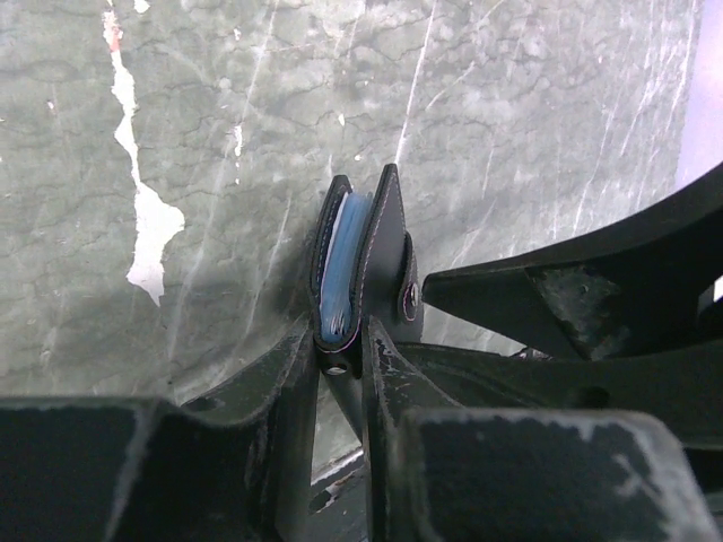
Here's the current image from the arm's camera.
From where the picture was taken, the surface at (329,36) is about 17.4 cm away.
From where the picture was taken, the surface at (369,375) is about 9.8 cm away.
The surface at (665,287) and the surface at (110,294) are 16.8 cm apart.
